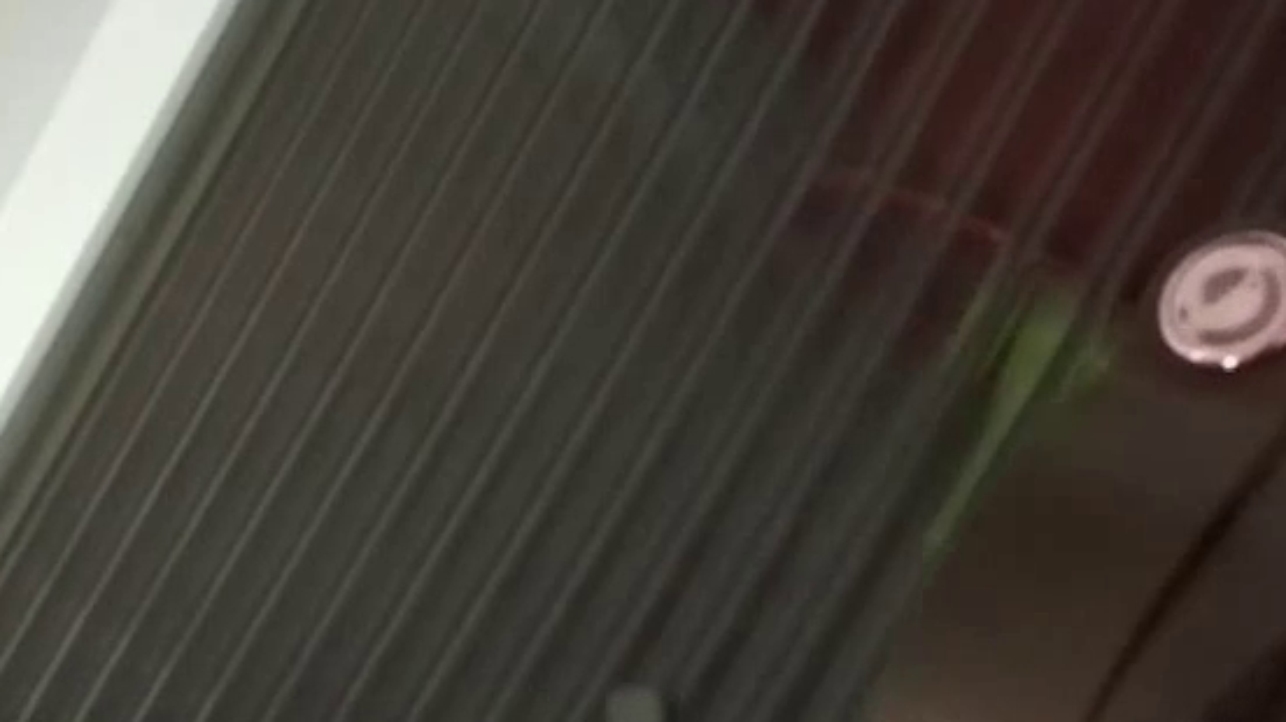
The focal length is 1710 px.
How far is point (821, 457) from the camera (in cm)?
20.0
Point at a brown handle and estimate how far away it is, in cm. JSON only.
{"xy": [1110, 494], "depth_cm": 17.0}
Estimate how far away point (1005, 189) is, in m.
0.198
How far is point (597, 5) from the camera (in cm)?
23.8
